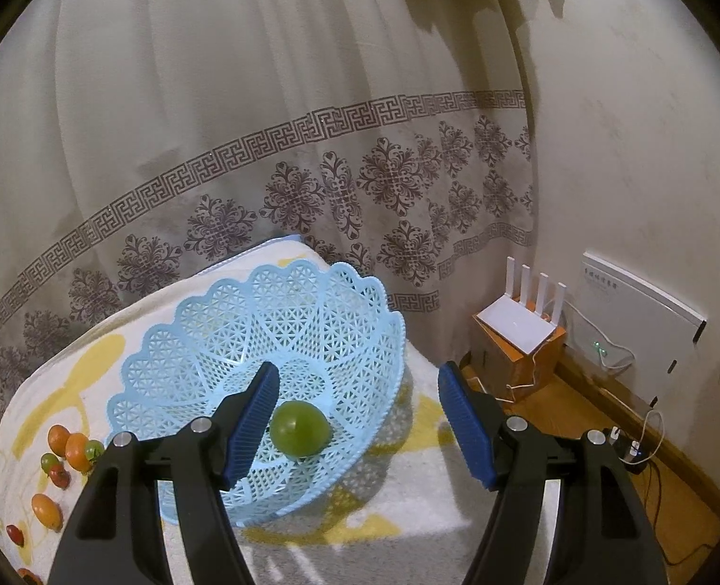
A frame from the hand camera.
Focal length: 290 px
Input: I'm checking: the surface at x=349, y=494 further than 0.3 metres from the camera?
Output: Nope
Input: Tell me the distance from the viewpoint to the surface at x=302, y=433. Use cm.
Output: 14.3 centimetres
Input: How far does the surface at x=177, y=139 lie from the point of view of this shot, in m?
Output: 0.368 metres
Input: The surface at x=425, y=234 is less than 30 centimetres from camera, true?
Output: Nope
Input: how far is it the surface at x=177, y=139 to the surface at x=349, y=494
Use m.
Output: 0.529 metres
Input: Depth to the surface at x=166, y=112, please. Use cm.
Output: 33.6 centimetres
